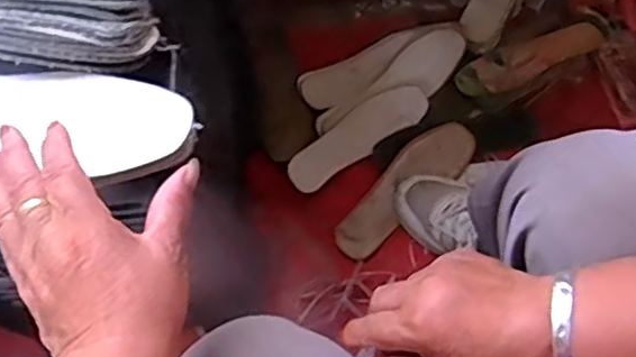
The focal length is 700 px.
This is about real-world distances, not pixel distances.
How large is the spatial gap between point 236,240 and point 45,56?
1.568ft

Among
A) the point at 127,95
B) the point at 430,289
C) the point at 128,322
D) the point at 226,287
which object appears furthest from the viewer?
the point at 226,287

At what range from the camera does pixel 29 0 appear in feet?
1.410

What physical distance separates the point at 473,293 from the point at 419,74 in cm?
59.9

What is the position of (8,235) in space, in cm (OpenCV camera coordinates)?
(-15.7, 2.9, 37.3)

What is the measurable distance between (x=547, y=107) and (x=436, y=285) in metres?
0.630

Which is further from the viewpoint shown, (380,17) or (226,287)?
(380,17)

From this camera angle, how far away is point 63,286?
35.4 centimetres

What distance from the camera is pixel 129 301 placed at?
34.8cm

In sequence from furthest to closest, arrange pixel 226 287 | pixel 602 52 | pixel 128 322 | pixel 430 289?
pixel 602 52, pixel 226 287, pixel 430 289, pixel 128 322

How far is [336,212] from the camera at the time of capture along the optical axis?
91.1cm

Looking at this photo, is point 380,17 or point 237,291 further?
point 380,17

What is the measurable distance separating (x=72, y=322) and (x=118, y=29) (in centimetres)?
17.9

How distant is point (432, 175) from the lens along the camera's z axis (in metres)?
0.897

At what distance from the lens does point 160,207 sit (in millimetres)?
387

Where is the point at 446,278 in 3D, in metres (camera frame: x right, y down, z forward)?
(0.074, 0.058, 0.397)

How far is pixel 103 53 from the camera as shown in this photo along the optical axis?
1.453 feet

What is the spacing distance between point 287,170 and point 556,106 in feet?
1.257

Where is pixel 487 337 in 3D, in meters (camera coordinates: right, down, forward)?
(0.093, 0.088, 0.380)

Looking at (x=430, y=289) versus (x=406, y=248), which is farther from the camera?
(x=406, y=248)

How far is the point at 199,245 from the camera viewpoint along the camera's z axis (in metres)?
0.875

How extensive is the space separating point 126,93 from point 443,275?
8.80 inches

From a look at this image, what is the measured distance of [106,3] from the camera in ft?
1.433
